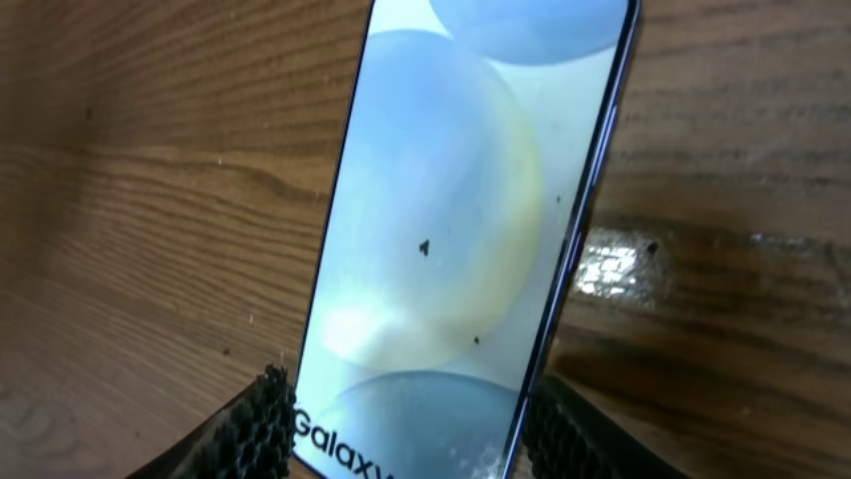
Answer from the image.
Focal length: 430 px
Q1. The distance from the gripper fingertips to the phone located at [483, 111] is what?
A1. Estimated at 0.071 metres.

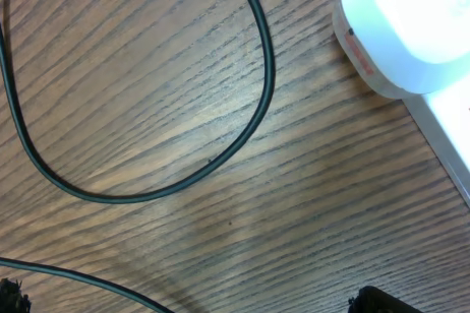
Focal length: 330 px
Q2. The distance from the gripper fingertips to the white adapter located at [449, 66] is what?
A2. Estimated at 0.101 metres.

